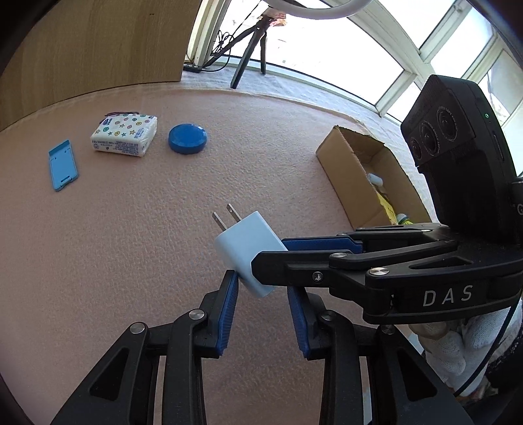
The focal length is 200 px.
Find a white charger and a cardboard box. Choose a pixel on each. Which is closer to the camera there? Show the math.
White charger: pixel (240, 242), depth ≈ 12.1 cm
Cardboard box: pixel (347, 154), depth ≈ 25.3 cm
Depths: 12.1 < 25.3
Closer to the camera: white charger
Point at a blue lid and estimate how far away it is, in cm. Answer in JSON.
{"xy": [188, 139], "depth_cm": 21.7}
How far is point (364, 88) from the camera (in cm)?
68.6
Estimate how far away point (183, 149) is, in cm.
21.3
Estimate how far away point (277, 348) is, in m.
0.155
